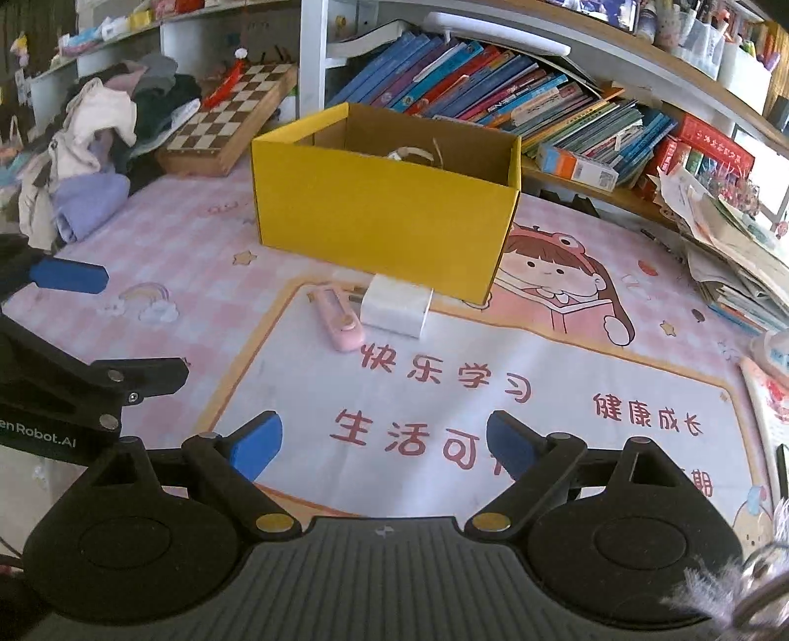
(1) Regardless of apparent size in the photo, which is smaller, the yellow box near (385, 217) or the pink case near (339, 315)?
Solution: The pink case
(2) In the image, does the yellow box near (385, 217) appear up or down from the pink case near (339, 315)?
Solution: Up
